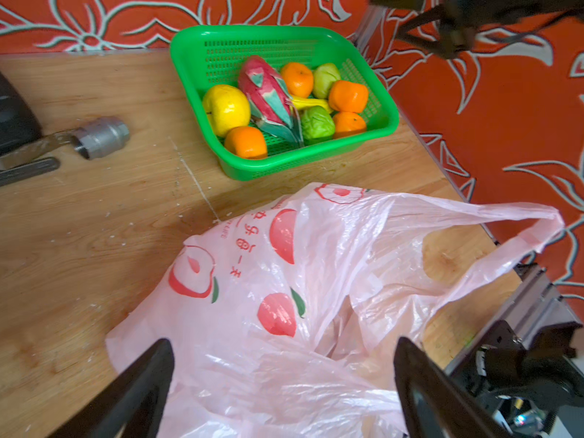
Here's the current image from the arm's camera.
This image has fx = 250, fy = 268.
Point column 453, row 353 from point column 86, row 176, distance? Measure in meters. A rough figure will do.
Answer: approximately 0.63 meters
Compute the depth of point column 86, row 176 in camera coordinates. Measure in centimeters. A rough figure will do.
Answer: approximately 33 centimeters
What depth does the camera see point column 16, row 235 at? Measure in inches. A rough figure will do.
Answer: approximately 11 inches
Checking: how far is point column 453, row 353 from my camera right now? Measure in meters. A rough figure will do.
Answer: approximately 0.43 meters
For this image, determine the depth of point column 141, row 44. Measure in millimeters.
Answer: approximately 461 millimeters
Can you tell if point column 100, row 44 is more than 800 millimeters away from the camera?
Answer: no
